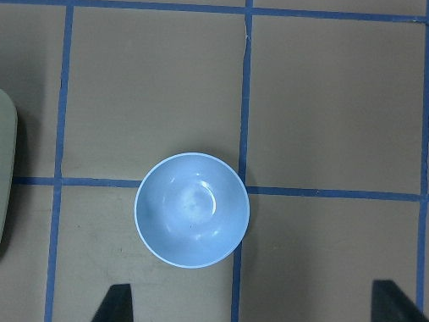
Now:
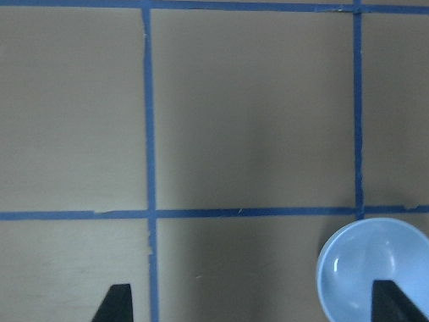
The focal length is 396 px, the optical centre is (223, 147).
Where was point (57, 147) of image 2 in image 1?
[166, 126]
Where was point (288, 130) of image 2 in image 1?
[364, 123]
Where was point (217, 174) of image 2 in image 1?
[299, 158]
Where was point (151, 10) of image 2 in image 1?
[253, 16]
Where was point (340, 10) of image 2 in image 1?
[414, 21]
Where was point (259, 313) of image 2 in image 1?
[329, 284]
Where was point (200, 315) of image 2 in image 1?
[277, 281]
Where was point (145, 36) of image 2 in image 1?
[245, 36]
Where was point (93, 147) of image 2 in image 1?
[195, 129]
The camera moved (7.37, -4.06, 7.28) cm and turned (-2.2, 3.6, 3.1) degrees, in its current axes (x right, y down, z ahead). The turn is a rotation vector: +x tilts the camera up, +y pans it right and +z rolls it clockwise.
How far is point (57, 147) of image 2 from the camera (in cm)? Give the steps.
Same point in image 1: (166, 126)
Lens distortion: small
Corrected for the turn = (166, 126) rotated by (2.2, -3.6, -3.1) degrees = (139, 114)
Shift in x = 139 - 57 = 82 px
Pixels from centre = 139 - 223 = -84 px
Depth = (focal length * move right - pixels from centre * move ahead) / shift = (396 * 7.37 - (-84) * 7.28) / 82 = (2918.52 - (-611.52)) / 82 = 3530.04 / 82 = 43.0 cm
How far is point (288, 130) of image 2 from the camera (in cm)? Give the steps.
Same point in image 1: (364, 123)
Lens distortion: small
Corrected for the turn = (364, 123) rotated by (2.2, -3.6, -3.1) degrees = (335, 102)
Shift in x = 335 - 288 = 47 px
Pixels from centre = 335 - 223 = 112 px
Depth = (focal length * move right - pixels from centre * move ahead) / shift = (396 * 7.37 - 112 * 7.28) / 47 = (2918.52 - 815.36) / 47 = 2103.16 / 47 = 44.7 cm
